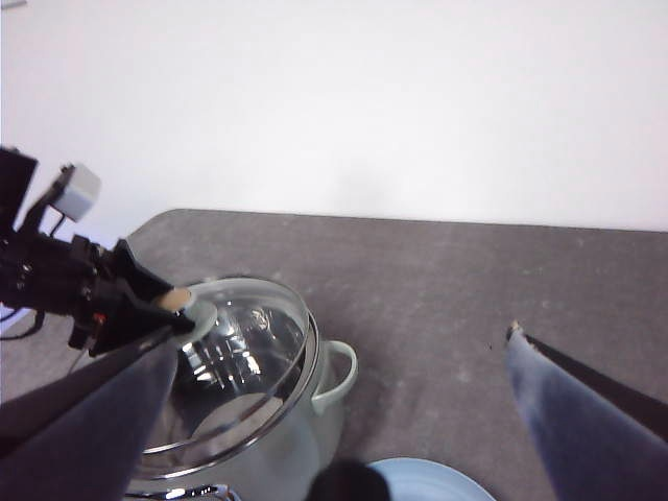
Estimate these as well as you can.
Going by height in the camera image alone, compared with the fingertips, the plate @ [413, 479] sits lower.
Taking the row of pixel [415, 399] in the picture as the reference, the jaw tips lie above it.
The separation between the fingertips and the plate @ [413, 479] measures 38.3 centimeters.
